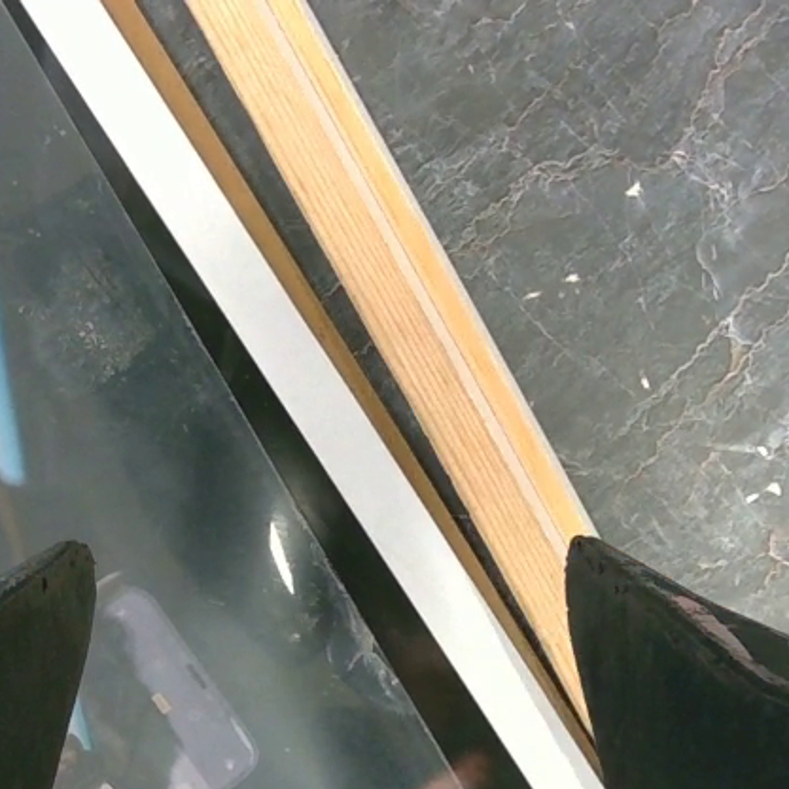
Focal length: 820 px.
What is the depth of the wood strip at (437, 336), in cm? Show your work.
Actual span: about 2.5 cm
Edges: (388, 363), (477, 316)
Apparent span = sqrt((477 - 388)^2 + (363 - 316)^2) = 101 px
Depth = focal length * actual span / apparent span = 820 * 2.5 / 101 = 20.3 cm
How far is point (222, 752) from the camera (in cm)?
22.4
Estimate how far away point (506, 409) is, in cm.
20.9
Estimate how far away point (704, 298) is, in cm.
20.5
